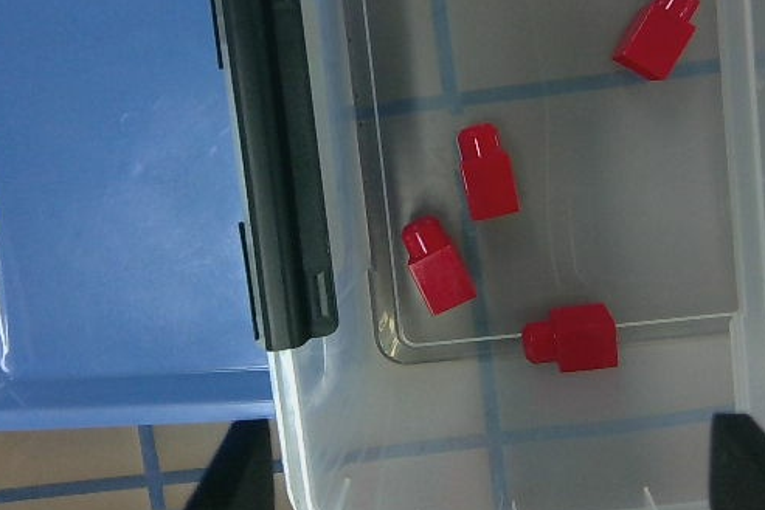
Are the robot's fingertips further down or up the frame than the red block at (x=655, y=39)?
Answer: In the frame, the robot's fingertips appear further down.
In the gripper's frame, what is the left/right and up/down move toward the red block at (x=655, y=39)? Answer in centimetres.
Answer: Go 11.9 centimetres right and 10.6 centimetres up.
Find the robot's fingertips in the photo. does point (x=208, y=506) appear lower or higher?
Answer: Point (x=208, y=506) is lower in the photo.
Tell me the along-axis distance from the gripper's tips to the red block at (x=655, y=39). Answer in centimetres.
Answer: The red block at (x=655, y=39): 28.3 centimetres.
